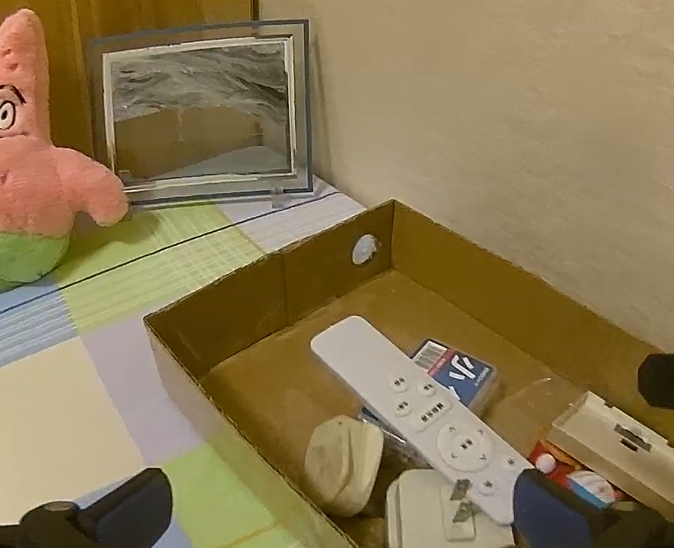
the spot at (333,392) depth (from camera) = 0.347 m
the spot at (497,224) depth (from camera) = 0.416 m
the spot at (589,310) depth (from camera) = 0.320 m
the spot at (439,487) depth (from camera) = 0.256 m
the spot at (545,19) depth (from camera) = 0.316 m
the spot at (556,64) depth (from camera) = 0.324 m
